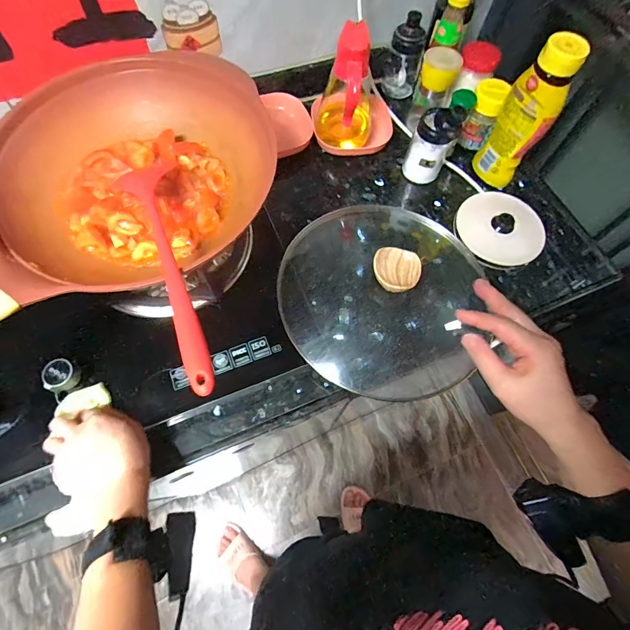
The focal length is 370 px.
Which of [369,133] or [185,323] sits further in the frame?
[369,133]

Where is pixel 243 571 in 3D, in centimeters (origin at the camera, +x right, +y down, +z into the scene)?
(-19.5, 69.6, 100.4)

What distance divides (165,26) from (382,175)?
0.402 meters

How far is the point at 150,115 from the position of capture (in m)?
0.518

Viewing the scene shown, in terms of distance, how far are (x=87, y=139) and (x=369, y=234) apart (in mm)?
455

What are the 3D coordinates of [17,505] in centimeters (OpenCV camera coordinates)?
(-35.4, 22.7, 44.1)

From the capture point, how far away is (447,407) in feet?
4.039

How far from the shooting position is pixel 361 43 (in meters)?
0.520

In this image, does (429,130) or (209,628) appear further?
(209,628)

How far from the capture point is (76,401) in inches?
18.23

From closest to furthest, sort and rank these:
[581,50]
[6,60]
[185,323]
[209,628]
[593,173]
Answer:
[185,323], [581,50], [6,60], [593,173], [209,628]

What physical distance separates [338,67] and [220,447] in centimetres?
56.8

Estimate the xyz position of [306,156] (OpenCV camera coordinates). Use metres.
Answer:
(-0.016, -0.283, 0.658)

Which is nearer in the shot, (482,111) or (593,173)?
(482,111)

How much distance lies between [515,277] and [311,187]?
36.8 cm

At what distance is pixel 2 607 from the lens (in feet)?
3.374

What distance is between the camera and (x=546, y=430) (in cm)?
31.9

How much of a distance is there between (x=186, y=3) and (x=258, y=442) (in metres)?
1.081

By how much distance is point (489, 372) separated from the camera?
33.2 cm

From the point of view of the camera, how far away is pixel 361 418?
124.8 cm

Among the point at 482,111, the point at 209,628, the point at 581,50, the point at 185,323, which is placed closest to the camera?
the point at 185,323

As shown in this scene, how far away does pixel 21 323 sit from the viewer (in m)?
0.650

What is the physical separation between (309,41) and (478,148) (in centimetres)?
34.7
